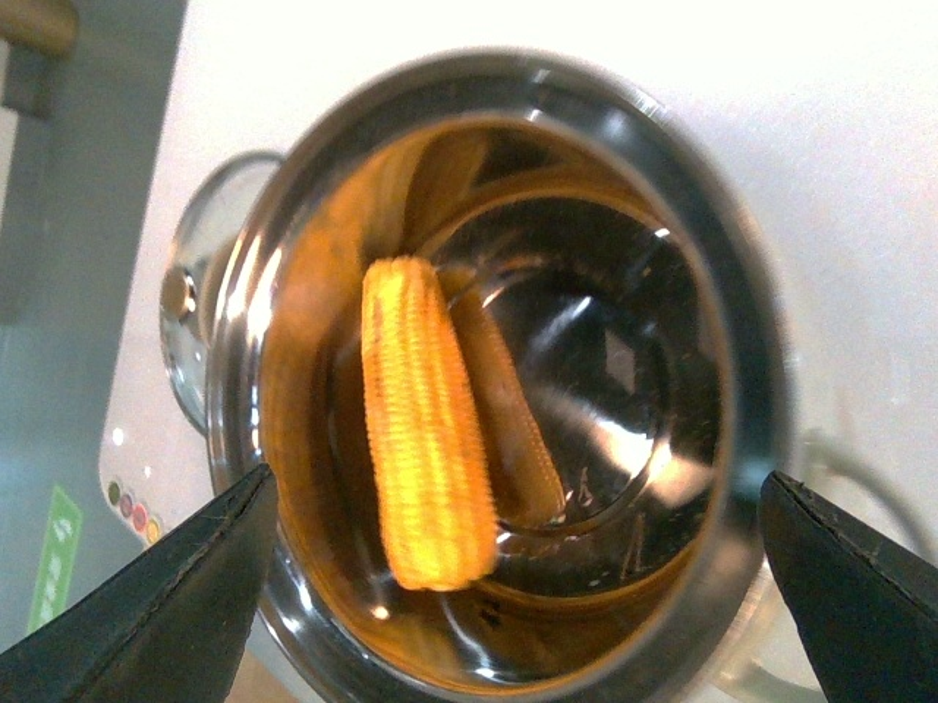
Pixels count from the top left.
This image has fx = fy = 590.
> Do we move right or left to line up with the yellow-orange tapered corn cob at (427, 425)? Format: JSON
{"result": "left"}
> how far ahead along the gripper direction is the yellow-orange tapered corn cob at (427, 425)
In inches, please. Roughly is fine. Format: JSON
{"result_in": 5}
